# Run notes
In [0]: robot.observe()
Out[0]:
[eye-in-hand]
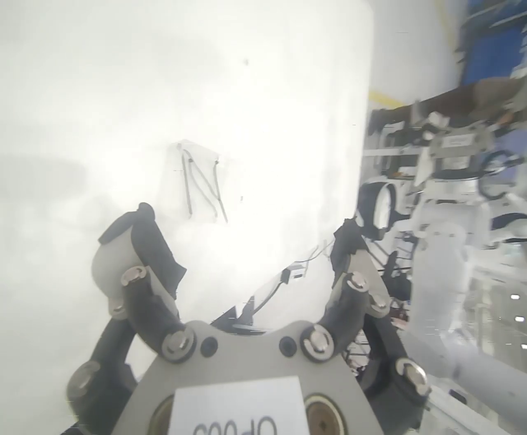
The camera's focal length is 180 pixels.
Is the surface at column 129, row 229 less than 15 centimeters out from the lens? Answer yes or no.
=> yes
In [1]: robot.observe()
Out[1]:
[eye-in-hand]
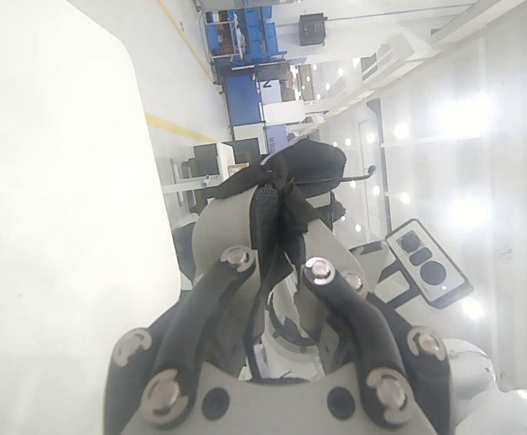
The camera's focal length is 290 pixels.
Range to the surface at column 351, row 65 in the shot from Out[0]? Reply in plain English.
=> Around 47.0 centimeters.
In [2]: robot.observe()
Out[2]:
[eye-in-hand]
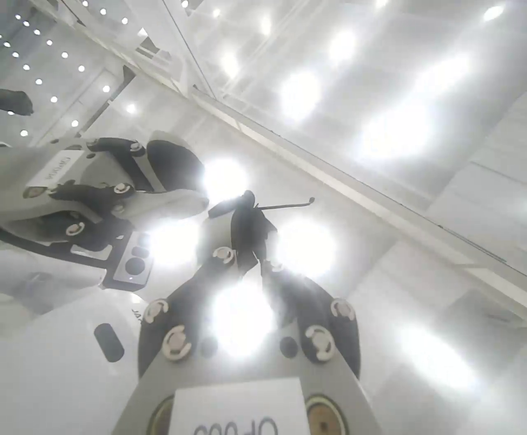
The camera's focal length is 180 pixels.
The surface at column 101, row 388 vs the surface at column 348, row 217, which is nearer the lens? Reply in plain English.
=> Should be the surface at column 101, row 388.
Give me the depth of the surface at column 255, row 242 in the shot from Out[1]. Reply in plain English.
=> 10.8 centimeters.
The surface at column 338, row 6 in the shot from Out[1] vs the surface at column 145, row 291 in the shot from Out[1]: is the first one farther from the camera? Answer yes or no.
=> yes
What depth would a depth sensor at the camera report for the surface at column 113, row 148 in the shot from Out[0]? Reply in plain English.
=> I'd estimate 20.0 centimeters.
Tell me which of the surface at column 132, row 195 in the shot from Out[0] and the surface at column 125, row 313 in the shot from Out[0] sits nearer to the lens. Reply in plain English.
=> The surface at column 125, row 313 in the shot from Out[0] is closer to the camera.
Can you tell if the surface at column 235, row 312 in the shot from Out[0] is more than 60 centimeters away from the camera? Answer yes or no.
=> yes
